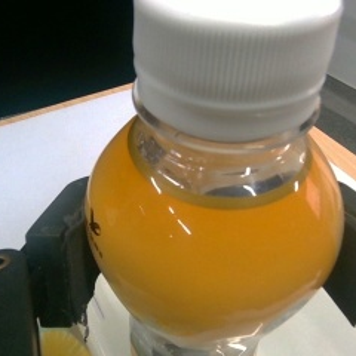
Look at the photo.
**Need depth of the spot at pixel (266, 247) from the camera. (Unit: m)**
0.062

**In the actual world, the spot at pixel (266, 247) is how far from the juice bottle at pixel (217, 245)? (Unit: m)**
0.010

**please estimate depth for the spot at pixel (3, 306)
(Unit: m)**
0.054

